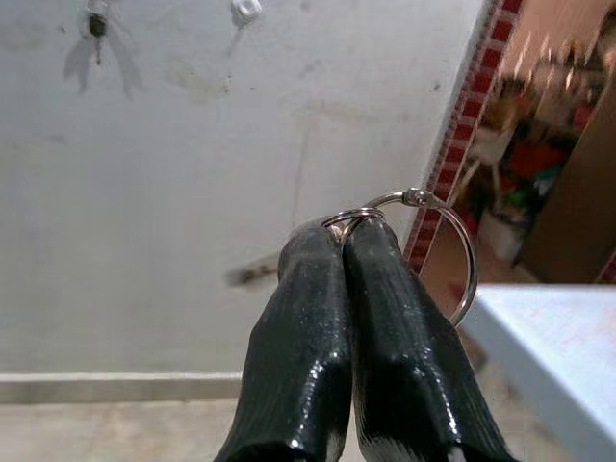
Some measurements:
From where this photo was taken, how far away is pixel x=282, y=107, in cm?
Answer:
81 cm
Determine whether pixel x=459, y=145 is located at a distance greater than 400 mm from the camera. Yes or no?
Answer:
yes
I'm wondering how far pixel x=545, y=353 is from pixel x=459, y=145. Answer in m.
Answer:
0.61 m
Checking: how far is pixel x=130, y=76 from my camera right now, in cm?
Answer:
73 cm
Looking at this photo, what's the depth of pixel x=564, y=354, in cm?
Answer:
36 cm
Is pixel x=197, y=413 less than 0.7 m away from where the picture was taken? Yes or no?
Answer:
no
